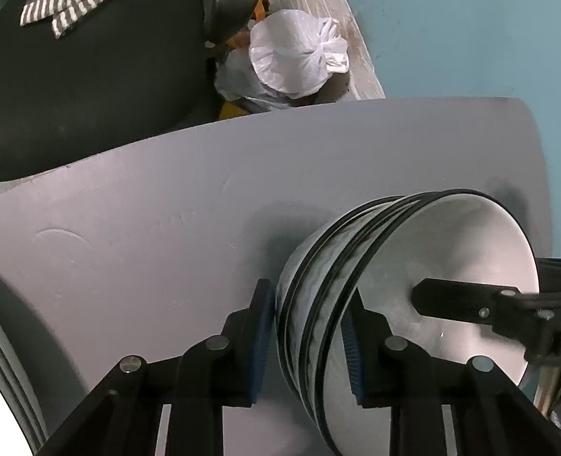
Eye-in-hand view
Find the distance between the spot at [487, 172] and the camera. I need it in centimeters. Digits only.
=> 20.4
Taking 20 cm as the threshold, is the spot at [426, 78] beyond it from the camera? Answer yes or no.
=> yes
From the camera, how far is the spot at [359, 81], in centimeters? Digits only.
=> 52.9
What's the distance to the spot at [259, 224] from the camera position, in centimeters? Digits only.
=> 15.6
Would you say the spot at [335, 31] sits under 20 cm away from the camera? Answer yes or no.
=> no
